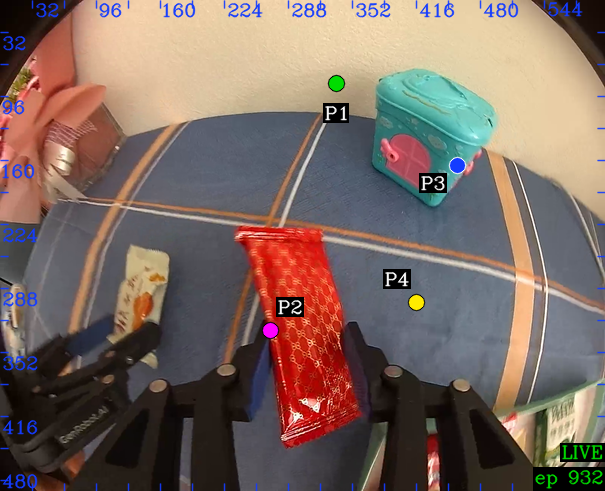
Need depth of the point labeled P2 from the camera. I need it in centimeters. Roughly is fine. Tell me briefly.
The point labeled P2 sits about 10 cm away.
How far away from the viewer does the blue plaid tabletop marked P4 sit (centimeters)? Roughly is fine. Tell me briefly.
About 13 cm from the camera.
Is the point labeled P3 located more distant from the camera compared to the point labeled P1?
No
